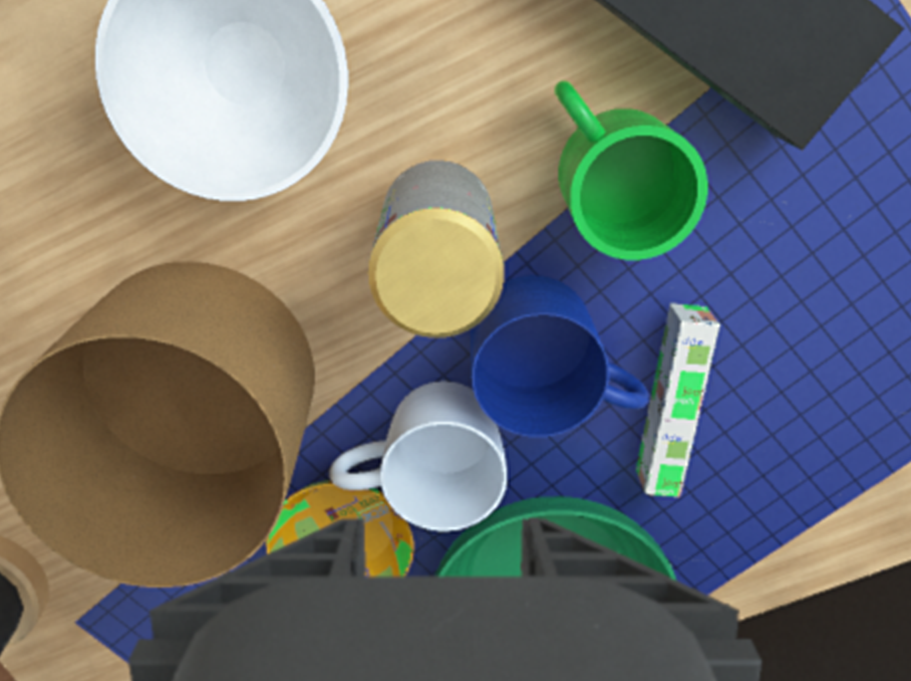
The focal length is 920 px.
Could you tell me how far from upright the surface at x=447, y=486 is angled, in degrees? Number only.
5

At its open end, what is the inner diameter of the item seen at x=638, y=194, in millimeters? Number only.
62

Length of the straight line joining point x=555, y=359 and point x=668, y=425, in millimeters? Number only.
81

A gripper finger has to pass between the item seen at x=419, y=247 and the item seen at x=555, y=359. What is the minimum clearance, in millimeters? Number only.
25

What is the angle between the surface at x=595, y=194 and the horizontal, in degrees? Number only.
0

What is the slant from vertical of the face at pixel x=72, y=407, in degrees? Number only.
1

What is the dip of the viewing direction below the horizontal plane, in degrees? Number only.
67

